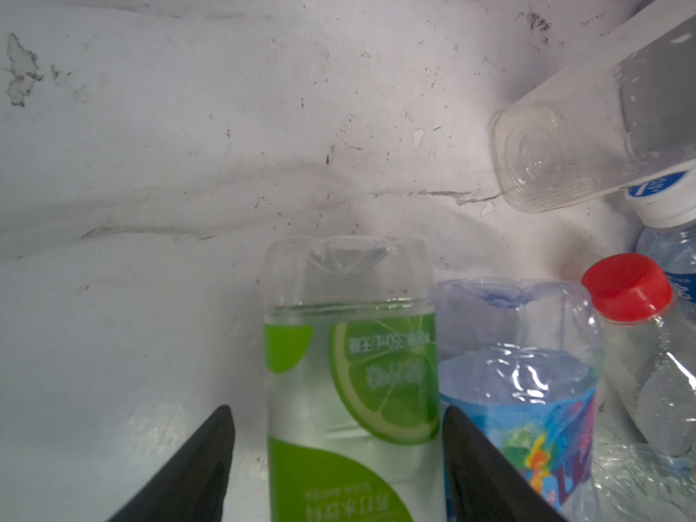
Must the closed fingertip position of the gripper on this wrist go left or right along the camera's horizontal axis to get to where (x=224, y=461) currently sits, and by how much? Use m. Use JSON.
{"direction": "left", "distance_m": 0.033}

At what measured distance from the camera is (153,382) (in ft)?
0.391

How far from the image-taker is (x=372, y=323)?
0.089m

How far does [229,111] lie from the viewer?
0.134 meters

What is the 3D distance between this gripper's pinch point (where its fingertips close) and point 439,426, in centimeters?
3.3

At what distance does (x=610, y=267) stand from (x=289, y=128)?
178mm

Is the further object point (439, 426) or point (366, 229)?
point (366, 229)

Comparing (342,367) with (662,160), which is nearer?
(342,367)

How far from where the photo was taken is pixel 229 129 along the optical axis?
0.134 m

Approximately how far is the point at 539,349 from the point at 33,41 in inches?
9.18

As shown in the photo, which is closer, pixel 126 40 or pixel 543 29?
pixel 126 40

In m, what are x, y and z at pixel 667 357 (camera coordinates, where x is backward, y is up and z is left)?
(-0.157, -0.047, -0.165)

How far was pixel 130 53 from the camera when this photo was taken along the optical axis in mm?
125

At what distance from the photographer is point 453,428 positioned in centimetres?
8.9

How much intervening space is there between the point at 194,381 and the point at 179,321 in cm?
2.5

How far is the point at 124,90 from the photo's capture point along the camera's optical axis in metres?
0.123

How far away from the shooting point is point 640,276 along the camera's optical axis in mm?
144

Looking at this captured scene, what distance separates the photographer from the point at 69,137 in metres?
0.116

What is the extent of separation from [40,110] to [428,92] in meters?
0.179

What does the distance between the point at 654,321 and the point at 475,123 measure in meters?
0.135

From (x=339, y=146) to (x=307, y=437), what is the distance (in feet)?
0.393

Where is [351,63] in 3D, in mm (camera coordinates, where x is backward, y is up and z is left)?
(-153, 97, -2)

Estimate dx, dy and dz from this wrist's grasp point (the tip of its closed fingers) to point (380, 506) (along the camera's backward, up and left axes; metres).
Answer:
(0.010, -0.015, -0.013)

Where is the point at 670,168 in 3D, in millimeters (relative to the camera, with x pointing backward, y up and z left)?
(-110, 32, -118)

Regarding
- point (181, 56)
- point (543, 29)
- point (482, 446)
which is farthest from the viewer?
point (543, 29)

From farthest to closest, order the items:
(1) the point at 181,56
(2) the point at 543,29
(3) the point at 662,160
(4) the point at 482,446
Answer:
(2) the point at 543,29 → (1) the point at 181,56 → (3) the point at 662,160 → (4) the point at 482,446

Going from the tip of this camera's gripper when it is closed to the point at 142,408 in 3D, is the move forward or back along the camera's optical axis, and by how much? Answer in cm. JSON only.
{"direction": "forward", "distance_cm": 2.3}
